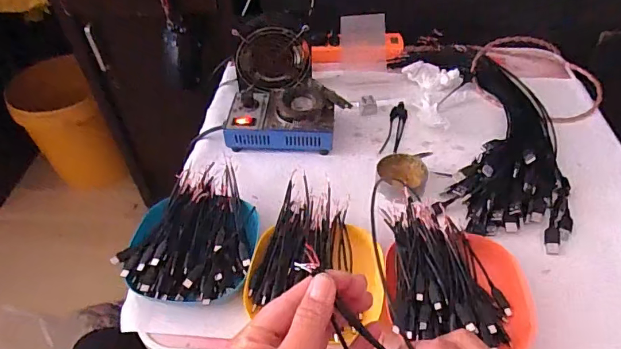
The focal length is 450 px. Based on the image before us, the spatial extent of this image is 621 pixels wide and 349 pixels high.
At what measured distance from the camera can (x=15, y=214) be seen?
1351mm

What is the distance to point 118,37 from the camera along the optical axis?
2.807 ft

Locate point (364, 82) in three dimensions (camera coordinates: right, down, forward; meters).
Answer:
(0.088, -0.149, 0.735)

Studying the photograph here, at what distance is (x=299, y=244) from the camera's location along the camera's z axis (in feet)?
1.601

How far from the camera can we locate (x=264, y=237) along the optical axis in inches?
19.47

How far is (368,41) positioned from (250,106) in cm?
22.9

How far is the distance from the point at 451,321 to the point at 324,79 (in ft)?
1.500

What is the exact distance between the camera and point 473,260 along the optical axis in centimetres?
47.2

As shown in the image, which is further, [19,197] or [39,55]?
[19,197]

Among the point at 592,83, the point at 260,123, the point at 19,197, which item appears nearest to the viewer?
the point at 260,123

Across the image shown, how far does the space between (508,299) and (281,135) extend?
340 millimetres

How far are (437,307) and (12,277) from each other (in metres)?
1.353

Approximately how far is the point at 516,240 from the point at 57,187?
141.2cm

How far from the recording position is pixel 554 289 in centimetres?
47.6

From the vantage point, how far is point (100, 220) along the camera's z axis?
5.150 ft

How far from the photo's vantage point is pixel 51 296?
4.542 ft

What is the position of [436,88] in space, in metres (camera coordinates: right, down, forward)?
(0.201, -0.138, 0.722)

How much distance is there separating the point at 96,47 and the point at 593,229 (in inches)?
35.10

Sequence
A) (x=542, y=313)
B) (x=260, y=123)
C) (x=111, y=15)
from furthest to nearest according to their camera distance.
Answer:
(x=111, y=15) → (x=260, y=123) → (x=542, y=313)

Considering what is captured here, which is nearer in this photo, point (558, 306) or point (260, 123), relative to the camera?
point (558, 306)

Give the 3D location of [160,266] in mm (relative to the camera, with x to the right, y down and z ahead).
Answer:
(-157, 96, 473)

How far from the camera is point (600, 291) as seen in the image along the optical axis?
475 mm
